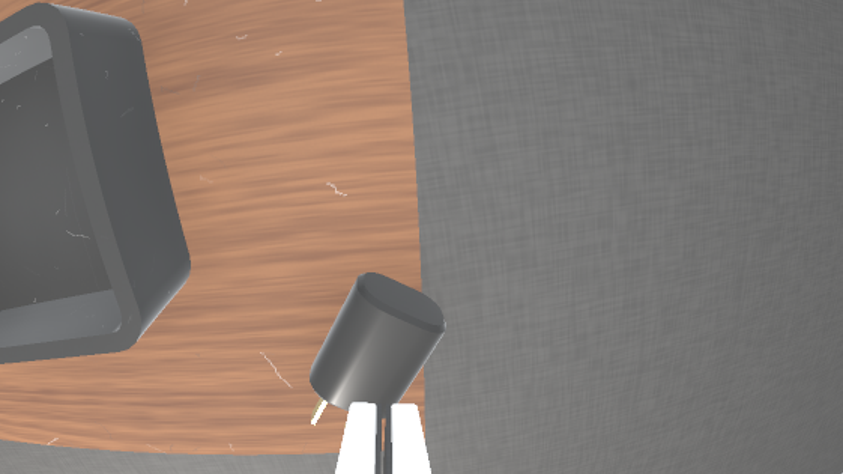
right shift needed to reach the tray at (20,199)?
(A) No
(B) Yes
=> (A)
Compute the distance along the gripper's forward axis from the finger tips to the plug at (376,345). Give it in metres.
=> 0.019 metres
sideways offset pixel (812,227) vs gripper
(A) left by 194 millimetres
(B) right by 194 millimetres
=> (B)
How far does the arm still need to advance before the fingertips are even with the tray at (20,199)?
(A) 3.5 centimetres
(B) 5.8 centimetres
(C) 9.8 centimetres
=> (A)
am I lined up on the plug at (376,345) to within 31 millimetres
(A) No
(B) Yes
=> (B)
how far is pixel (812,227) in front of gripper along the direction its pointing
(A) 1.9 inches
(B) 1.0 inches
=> (A)
